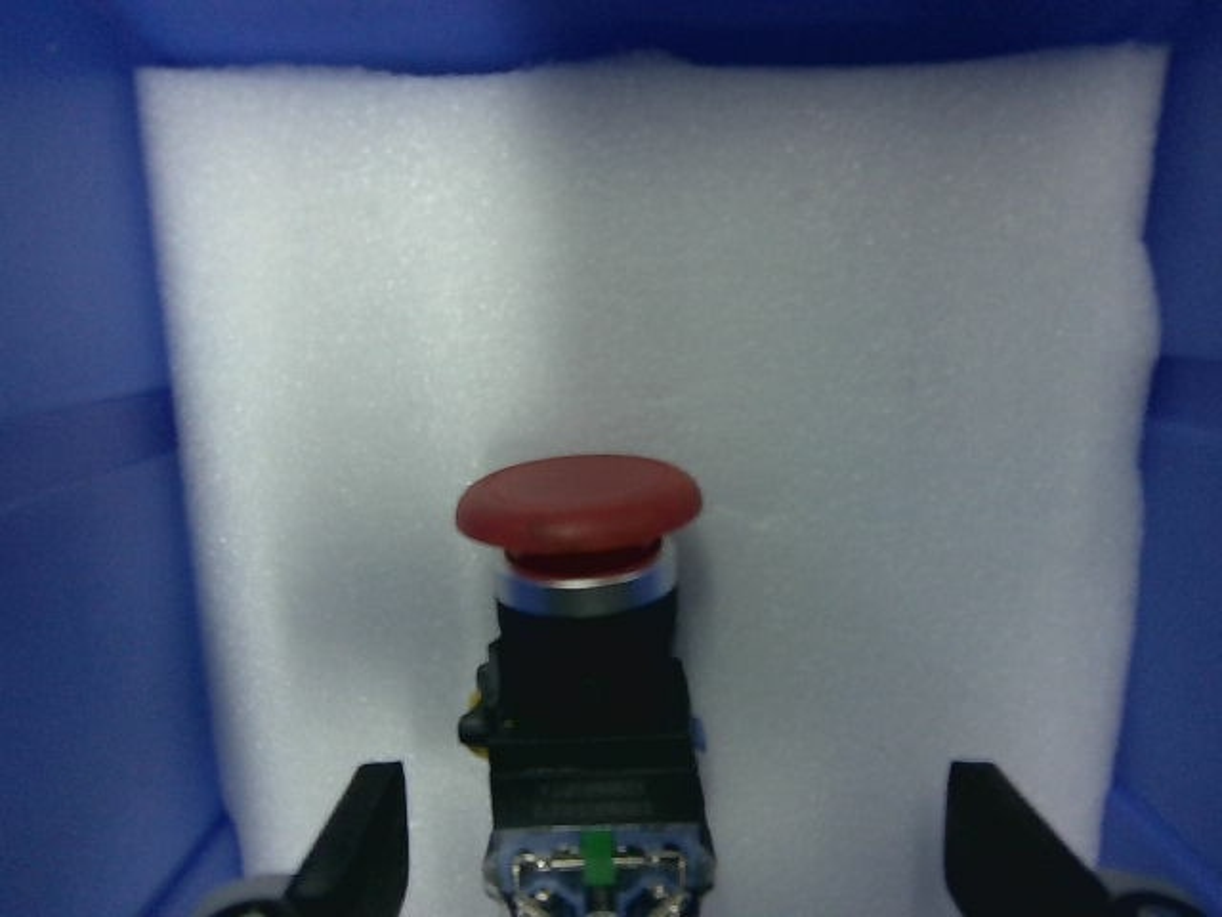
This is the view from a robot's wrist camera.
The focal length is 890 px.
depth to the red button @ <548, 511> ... 12.8 cm
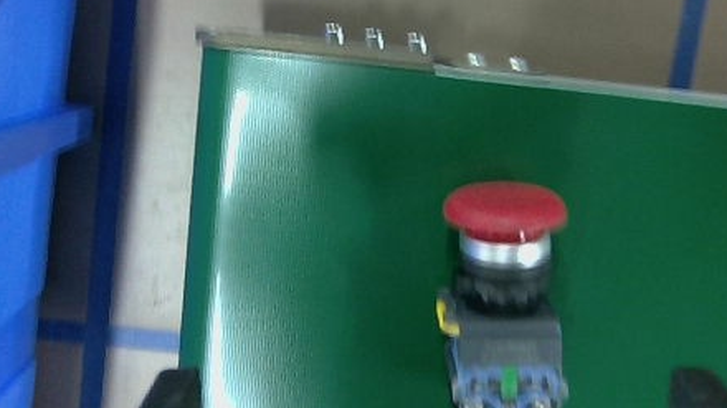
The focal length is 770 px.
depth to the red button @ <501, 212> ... 25.8 cm
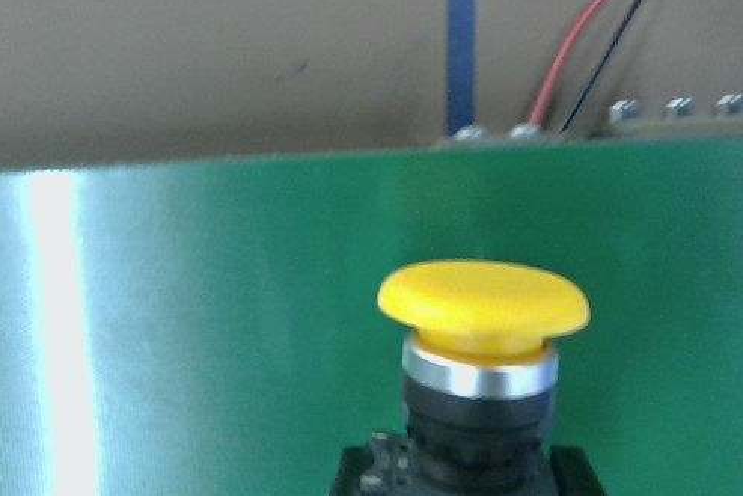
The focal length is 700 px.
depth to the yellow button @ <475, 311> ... 13.3 cm
